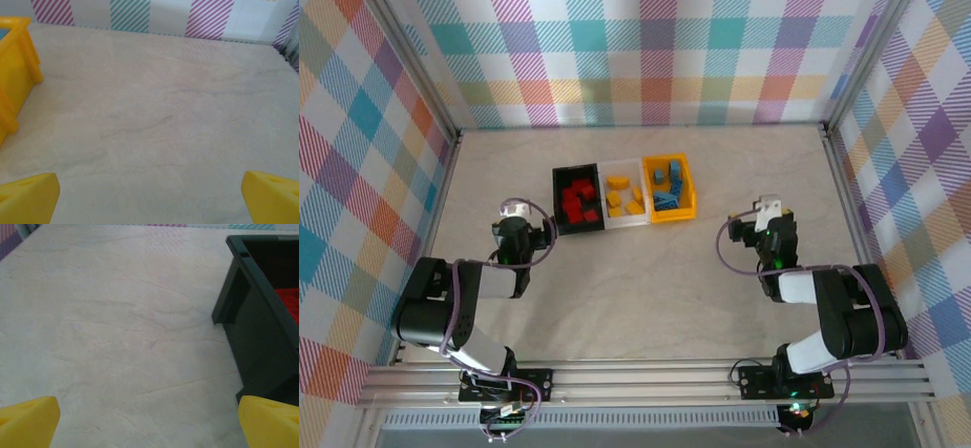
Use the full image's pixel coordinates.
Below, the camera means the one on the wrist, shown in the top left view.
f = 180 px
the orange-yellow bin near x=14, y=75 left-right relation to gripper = left
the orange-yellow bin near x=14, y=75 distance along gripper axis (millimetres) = 136
